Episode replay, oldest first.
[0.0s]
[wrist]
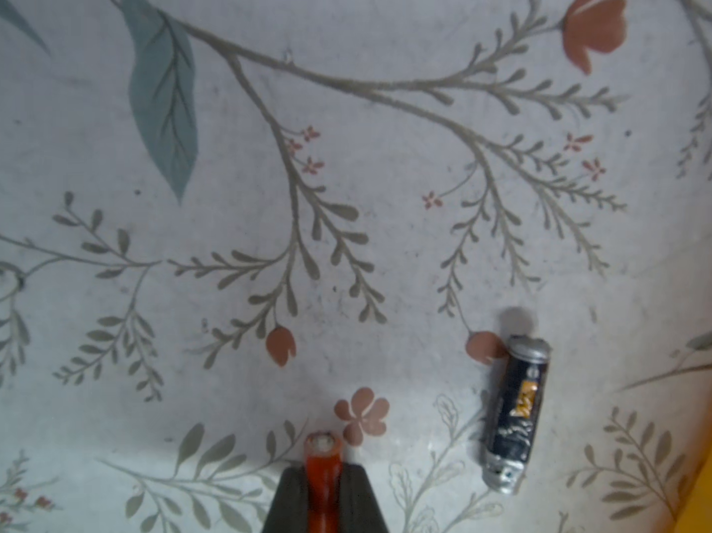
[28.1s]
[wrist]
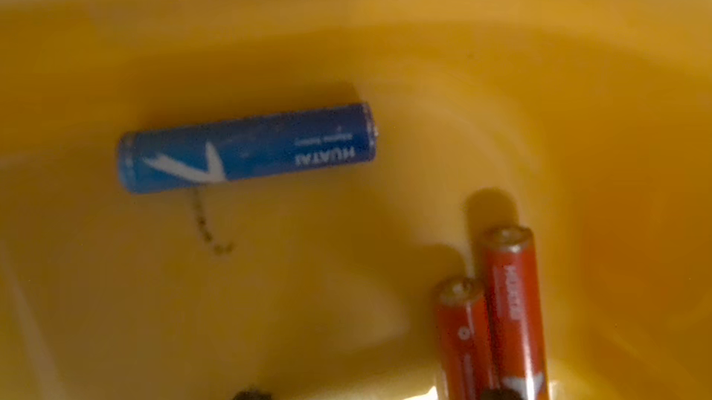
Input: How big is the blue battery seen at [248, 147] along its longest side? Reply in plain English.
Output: It's 4.2 cm long.
